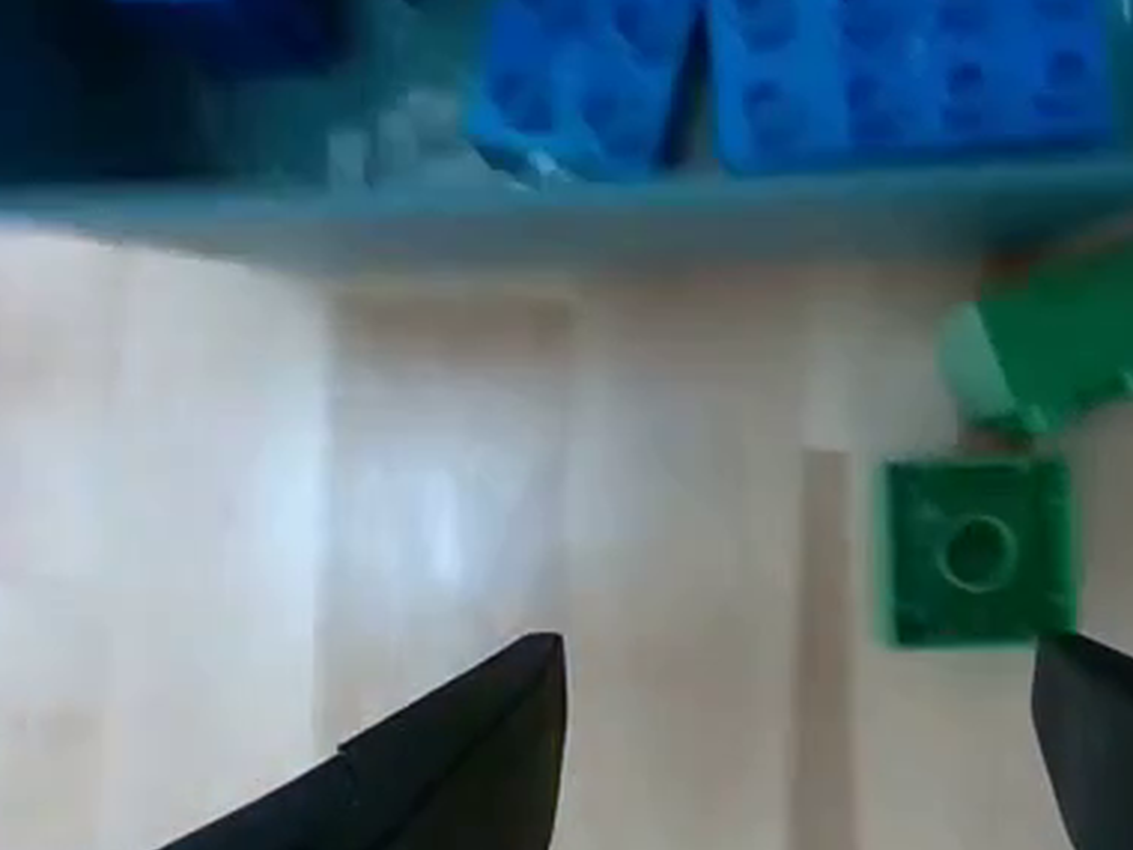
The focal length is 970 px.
**Before I do anything, I need to know how wide the green block at <976, 514> is.**
Around 1.3 inches across.

**Taking depth into account, what's the distance between the blue block at <884, 61> and the green block at <976, 514>?**
I'd say 3.1 inches.

